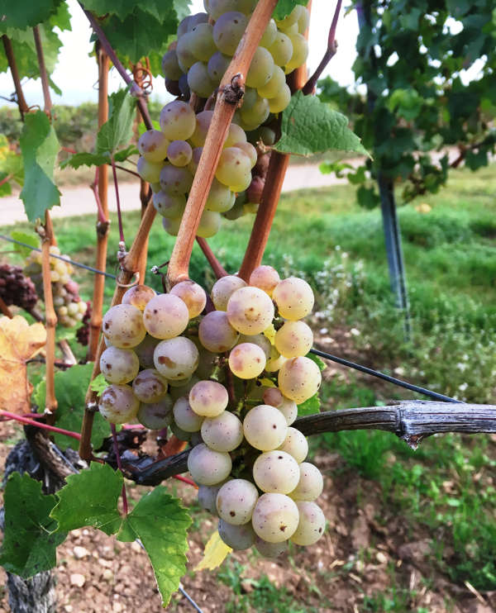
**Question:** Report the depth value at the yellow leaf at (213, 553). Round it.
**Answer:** 36 cm

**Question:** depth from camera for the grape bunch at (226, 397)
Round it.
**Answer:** 28 cm

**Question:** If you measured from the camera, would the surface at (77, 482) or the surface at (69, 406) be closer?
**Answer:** the surface at (77, 482)

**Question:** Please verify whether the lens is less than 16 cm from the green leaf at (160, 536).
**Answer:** no

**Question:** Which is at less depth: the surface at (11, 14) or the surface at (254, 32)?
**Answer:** the surface at (254, 32)

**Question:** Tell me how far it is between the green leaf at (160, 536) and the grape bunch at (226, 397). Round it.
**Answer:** 8 cm

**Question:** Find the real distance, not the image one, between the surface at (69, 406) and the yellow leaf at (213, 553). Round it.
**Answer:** 15 cm

